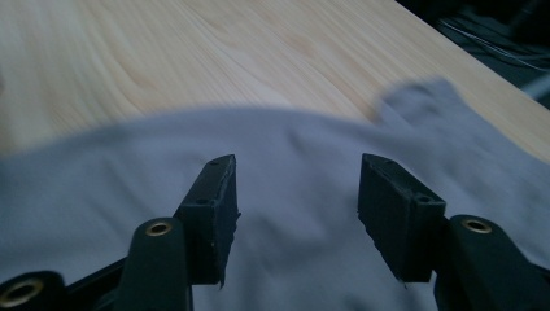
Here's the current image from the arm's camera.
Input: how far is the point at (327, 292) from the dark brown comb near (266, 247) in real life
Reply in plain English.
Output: This photo doesn't show any dark brown comb.
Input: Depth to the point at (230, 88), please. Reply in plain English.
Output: Estimated at 0.263 metres.
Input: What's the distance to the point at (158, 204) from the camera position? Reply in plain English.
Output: About 0.198 metres.
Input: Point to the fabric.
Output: (292, 149)
